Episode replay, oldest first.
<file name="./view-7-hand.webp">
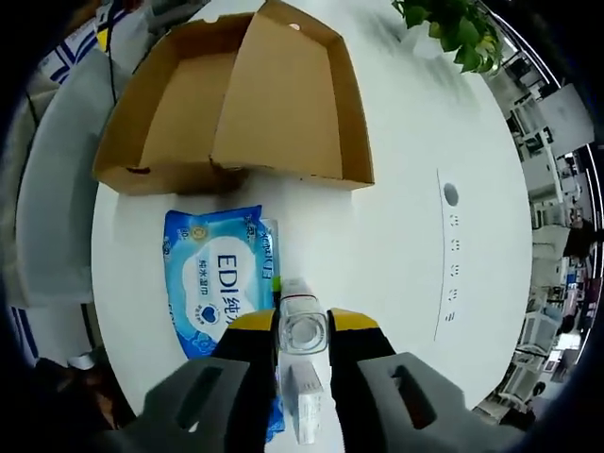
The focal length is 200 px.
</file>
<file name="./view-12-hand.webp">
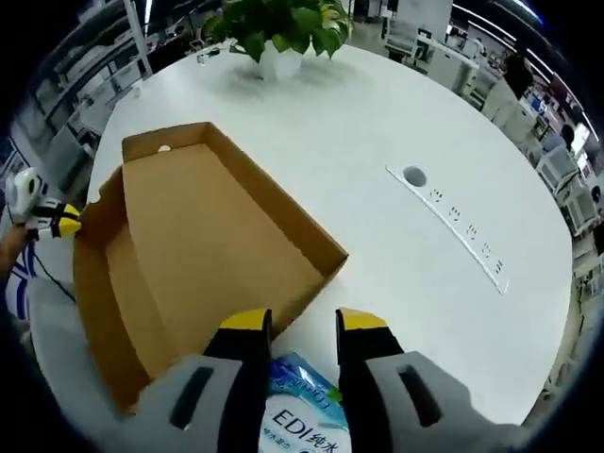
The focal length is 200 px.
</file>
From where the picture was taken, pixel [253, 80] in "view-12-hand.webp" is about 0.446 m away.
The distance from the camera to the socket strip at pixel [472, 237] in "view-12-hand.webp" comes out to 0.218 m.
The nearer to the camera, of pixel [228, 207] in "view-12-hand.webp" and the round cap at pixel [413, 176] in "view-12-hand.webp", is pixel [228, 207] in "view-12-hand.webp".
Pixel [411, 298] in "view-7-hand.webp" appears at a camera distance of 0.235 m.
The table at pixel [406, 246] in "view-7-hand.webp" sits 0.243 m from the camera.
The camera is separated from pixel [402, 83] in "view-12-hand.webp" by 0.433 m.
